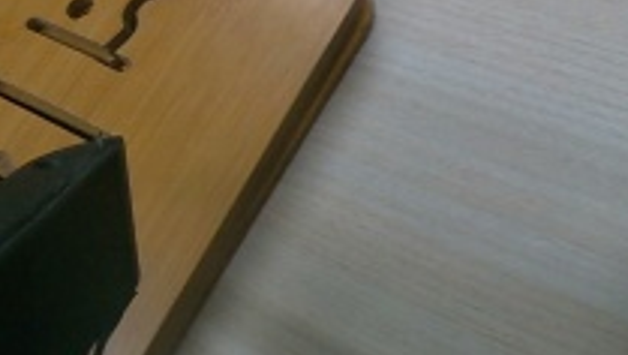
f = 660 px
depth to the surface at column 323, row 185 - 12.9 cm.
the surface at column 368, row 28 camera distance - 13.6 cm.
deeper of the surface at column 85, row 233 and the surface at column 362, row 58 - The surface at column 362, row 58.
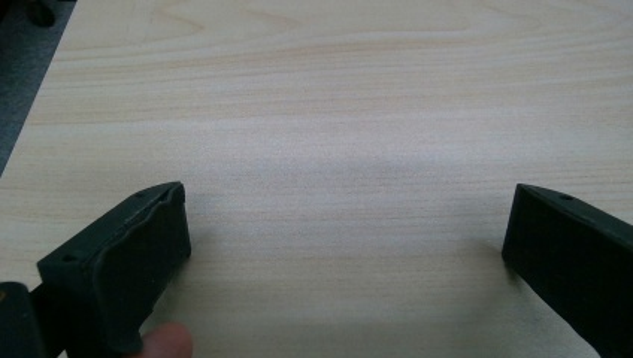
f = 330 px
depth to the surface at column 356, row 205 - 10.6 cm.
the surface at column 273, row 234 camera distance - 10.2 cm.
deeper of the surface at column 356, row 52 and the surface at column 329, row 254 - The surface at column 356, row 52.
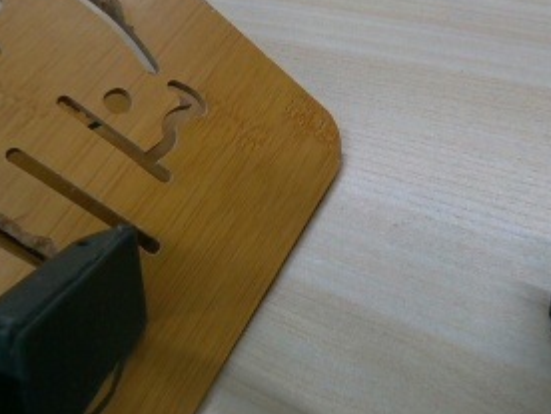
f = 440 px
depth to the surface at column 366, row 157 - 12.7 cm.
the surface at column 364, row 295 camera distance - 10.7 cm.
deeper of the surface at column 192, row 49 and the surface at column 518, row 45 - The surface at column 518, row 45.
